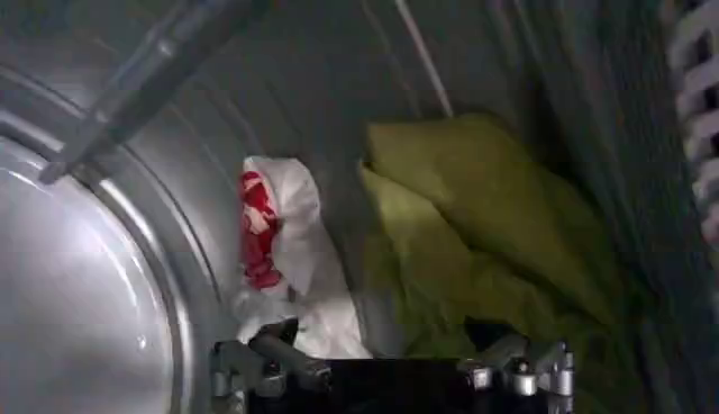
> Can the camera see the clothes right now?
yes
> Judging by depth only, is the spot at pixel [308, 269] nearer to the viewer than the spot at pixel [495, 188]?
no
